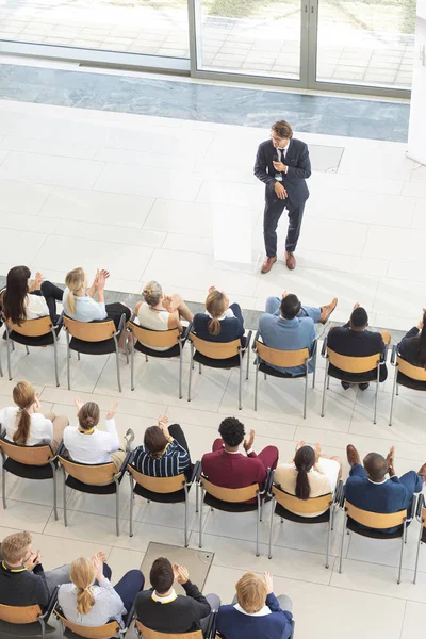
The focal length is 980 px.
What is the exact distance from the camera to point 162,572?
16.7 feet

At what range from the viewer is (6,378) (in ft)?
25.6

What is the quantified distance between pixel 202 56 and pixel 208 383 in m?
5.49

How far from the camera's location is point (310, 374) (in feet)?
25.1

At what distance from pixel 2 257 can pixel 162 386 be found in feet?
7.85

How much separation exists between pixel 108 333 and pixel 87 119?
14.7 feet

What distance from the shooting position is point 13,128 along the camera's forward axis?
1097 centimetres

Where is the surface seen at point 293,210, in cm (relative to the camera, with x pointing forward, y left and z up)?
(859, -70, 95)

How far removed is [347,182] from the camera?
9883 mm

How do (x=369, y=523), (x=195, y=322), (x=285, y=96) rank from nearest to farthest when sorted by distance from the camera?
(x=369, y=523) < (x=195, y=322) < (x=285, y=96)

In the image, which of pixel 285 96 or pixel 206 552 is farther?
pixel 285 96

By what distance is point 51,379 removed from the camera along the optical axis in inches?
306

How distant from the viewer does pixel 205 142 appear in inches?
418

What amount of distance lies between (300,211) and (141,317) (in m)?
2.02

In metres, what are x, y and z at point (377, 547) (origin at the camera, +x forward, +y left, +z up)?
(6.39, -1.07, -1.48)

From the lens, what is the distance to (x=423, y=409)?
24.2ft

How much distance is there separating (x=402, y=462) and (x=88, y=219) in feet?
13.6

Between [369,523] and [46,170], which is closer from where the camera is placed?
[369,523]

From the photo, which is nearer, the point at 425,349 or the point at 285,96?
the point at 425,349

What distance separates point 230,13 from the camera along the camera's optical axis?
11.4 m

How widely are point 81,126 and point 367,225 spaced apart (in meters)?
3.60

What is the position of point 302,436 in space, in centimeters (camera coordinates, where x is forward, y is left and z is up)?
(718, -66, -85)

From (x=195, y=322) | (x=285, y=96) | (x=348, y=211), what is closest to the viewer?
(x=195, y=322)
